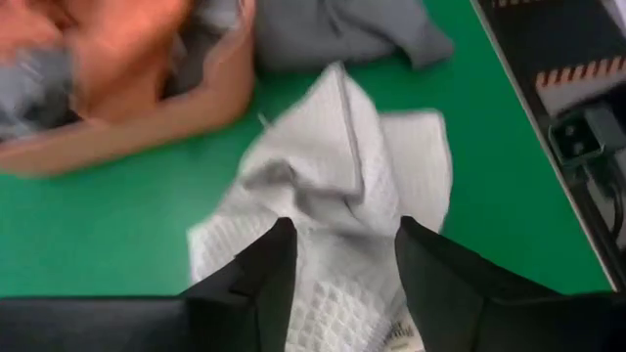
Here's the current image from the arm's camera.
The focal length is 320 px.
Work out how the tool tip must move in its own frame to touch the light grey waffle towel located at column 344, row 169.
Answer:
Measured from the fingertips in the gripper's frame, the light grey waffle towel located at column 344, row 169 lies 1.3 cm right, 2.6 cm down and 15.3 cm forward.
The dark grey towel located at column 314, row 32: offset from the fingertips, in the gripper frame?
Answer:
Using the gripper's own axes, the move from the fingertips to the dark grey towel located at column 314, row 32 is 1.3 cm left, 8.6 cm up and 25.5 cm forward.
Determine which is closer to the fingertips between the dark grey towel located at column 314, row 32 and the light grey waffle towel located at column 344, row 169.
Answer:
Between the dark grey towel located at column 314, row 32 and the light grey waffle towel located at column 344, row 169, the end effector is closest to the light grey waffle towel.
